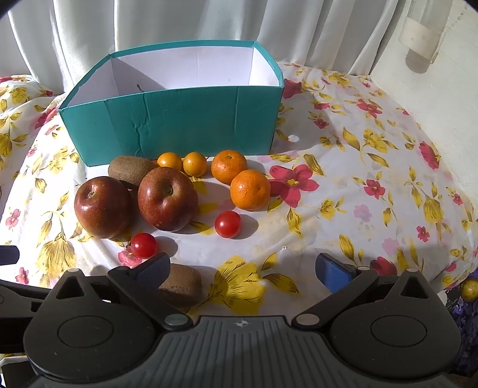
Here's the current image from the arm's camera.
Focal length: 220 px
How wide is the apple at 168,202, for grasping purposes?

I'd put it at 6.2 centimeters.

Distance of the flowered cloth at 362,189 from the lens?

The camera is 30.3 centimeters from the flowered cloth at 362,189.

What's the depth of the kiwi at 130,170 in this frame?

About 23.9 centimeters.

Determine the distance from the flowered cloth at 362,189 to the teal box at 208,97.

roughly 25.2 centimeters

